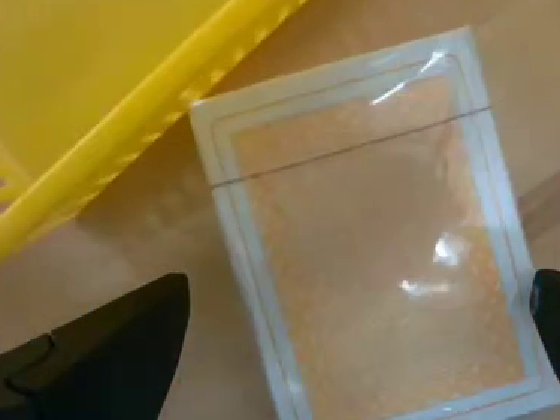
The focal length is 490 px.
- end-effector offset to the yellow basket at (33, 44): Left by 8.3 centimetres, up by 5.3 centimetres, forward by 3.3 centimetres
